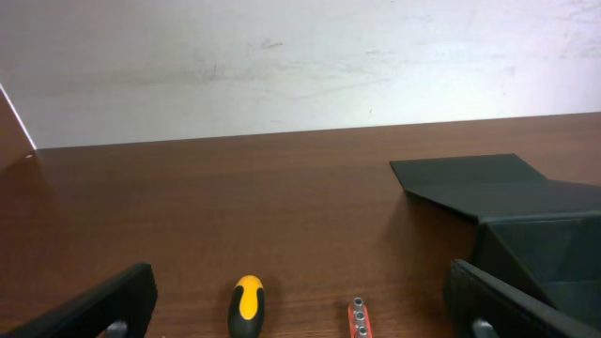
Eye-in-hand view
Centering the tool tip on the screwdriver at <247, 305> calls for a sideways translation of 0.043 m to the left.
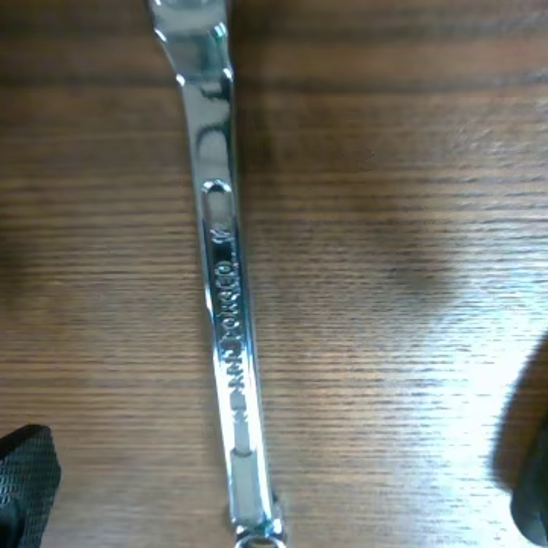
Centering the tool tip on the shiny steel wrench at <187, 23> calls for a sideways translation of 0.020 m to the left.
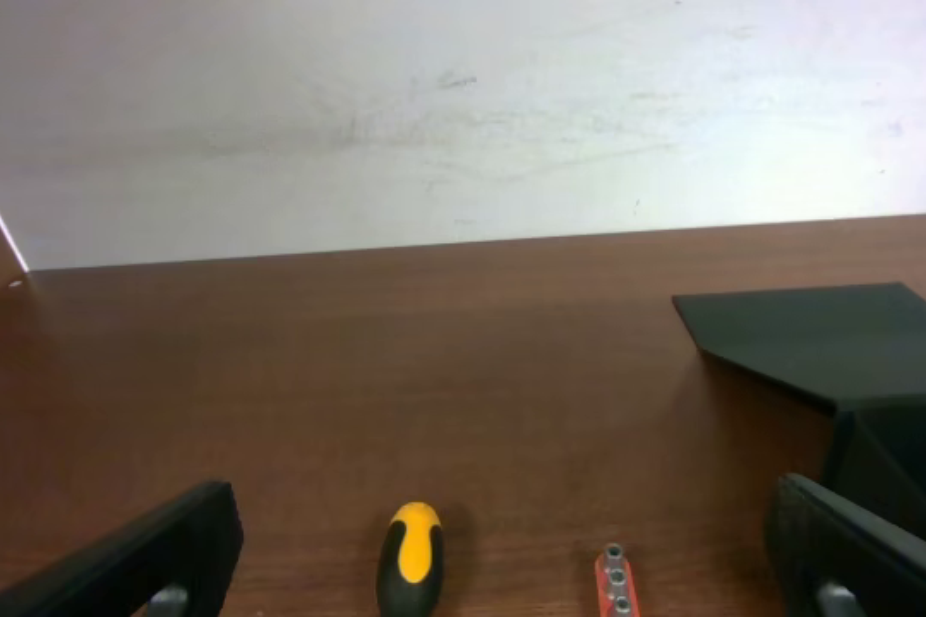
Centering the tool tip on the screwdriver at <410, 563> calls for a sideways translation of 0.041 m to the left.
